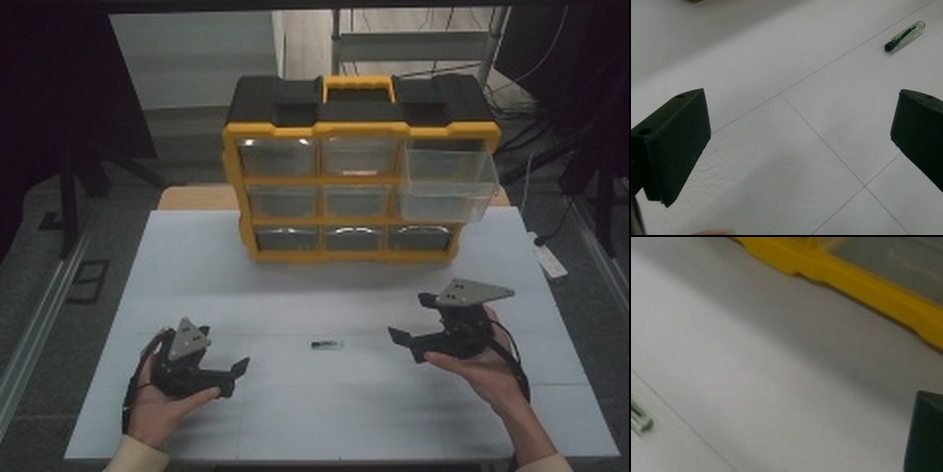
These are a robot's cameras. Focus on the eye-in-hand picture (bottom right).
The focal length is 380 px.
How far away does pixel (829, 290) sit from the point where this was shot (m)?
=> 0.322 m
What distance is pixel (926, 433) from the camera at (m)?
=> 0.096 m
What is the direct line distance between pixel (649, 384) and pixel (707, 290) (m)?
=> 0.106 m
